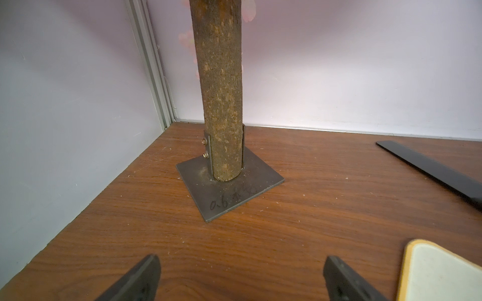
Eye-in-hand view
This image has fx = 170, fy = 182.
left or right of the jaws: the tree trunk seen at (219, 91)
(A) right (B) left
(B)
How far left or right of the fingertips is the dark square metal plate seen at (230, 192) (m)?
left by 0.016 meters
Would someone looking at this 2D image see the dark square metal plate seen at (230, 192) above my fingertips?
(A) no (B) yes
(B)
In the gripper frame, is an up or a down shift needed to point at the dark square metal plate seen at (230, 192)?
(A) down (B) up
(A)
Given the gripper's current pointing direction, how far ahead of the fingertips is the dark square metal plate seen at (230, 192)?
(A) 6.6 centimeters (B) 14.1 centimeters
(B)
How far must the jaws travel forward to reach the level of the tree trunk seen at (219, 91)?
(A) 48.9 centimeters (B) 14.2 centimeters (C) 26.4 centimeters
(B)
